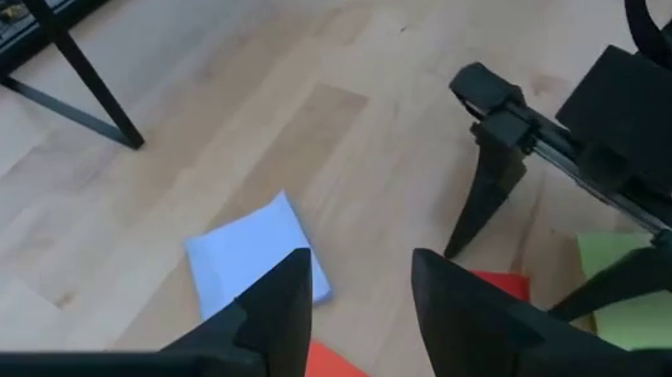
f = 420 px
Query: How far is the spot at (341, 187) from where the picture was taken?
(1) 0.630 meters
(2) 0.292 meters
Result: 2
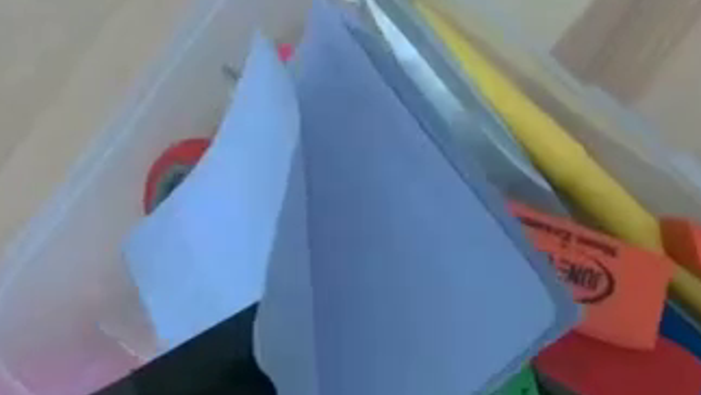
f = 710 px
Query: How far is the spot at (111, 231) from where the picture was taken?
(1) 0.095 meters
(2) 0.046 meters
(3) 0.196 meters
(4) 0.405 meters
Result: 3
